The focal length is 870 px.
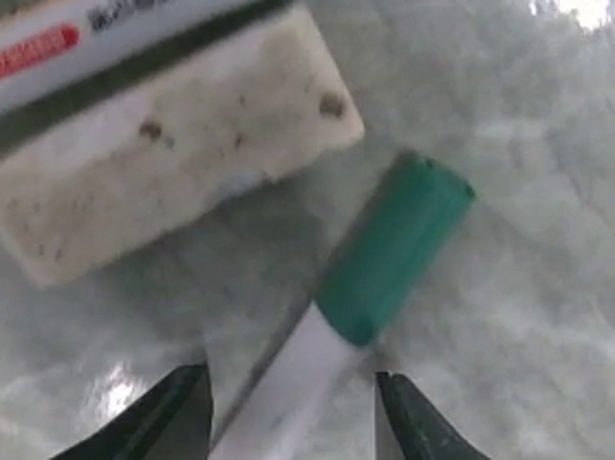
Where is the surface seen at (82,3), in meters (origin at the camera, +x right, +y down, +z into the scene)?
(-0.030, -0.030, 0.117)

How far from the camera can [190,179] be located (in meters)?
0.126

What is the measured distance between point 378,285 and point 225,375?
0.033 meters

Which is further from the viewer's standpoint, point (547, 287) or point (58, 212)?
point (547, 287)

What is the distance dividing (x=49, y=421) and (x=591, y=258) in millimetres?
100

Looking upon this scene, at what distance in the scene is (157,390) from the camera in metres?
0.129

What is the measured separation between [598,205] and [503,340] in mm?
29

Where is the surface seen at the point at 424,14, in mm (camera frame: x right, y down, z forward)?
(17, -31, 127)

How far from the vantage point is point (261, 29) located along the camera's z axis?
0.117 meters

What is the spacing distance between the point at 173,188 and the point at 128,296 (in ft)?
0.089

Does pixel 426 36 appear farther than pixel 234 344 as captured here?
No

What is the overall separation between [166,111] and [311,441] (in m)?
0.072

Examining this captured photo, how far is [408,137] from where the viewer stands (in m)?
0.135

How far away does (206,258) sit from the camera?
0.142 m

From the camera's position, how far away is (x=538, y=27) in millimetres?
129

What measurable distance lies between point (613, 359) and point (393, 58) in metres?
0.071

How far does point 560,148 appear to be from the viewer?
13.8cm

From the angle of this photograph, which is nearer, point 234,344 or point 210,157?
point 210,157

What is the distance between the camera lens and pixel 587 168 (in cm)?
14.0

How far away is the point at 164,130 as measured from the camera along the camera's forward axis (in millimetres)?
121

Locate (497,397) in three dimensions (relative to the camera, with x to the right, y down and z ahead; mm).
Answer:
(35, 31, 159)
